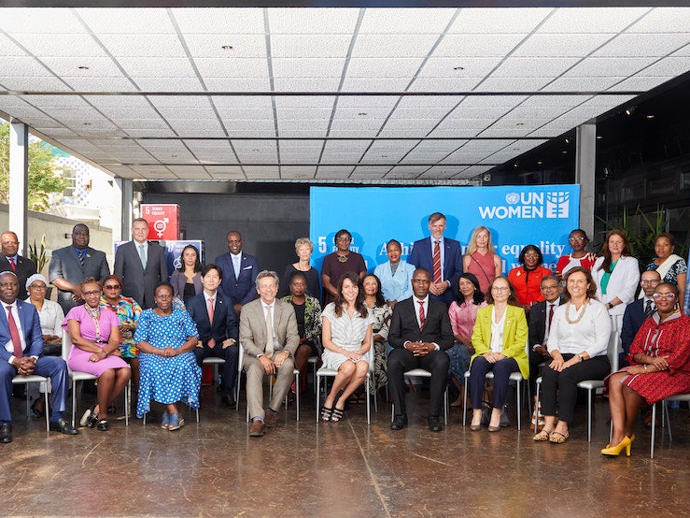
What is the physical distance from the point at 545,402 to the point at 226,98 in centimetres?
418

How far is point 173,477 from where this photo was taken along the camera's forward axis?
437 cm

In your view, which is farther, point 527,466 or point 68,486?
point 527,466

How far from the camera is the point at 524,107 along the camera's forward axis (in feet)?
26.9

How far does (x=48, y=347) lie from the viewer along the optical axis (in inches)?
237

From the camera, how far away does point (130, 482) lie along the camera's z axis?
425 centimetres

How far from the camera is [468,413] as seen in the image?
6.70m

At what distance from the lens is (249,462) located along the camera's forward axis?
4.77 metres

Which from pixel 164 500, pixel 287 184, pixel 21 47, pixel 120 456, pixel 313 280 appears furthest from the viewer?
pixel 287 184

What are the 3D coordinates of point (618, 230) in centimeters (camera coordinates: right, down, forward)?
(239, -25, 722)

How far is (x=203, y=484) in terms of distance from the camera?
4.23 metres

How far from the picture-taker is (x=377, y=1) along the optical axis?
4906 mm

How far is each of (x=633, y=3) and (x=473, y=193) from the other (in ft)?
11.9

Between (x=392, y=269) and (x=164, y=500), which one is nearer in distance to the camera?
(x=164, y=500)

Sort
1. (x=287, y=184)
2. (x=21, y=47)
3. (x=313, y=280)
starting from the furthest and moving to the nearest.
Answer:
(x=287, y=184), (x=313, y=280), (x=21, y=47)

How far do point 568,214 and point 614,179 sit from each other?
189cm

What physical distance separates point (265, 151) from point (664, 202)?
5.31m

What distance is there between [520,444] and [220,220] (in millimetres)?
11991

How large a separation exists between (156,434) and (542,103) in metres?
4.98

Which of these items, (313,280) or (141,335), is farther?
(313,280)

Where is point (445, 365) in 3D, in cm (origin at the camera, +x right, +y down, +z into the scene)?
(75, 80, 607)

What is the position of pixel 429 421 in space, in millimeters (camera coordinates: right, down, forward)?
(624, 1216, 6027)

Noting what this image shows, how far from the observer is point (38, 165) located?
29.4m
